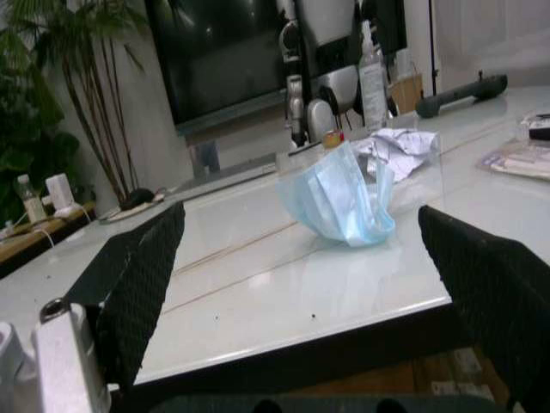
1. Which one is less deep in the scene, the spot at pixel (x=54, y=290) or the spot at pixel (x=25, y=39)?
The spot at pixel (x=54, y=290).
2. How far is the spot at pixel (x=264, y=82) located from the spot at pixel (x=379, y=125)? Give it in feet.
5.6 feet.
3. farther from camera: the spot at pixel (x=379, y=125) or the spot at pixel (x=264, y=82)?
The spot at pixel (x=264, y=82).
